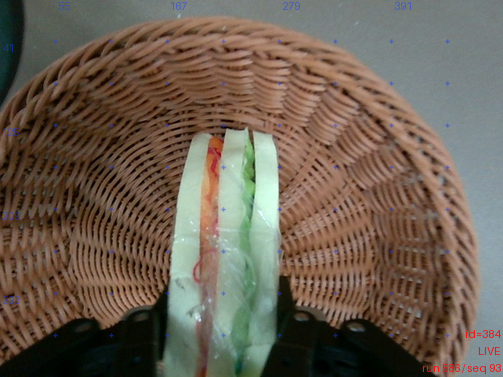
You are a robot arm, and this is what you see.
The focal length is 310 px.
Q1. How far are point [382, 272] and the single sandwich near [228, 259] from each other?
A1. about 12.0cm

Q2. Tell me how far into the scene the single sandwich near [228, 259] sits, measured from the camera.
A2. about 13.6cm

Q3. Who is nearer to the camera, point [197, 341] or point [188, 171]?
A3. point [197, 341]

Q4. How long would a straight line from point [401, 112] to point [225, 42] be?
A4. about 9.1cm

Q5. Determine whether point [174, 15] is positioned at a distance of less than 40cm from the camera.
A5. yes

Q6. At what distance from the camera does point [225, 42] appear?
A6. about 14.2cm

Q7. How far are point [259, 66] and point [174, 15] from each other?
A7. about 8.4cm

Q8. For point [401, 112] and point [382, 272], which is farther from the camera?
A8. point [382, 272]

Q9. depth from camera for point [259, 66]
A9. about 15.4cm

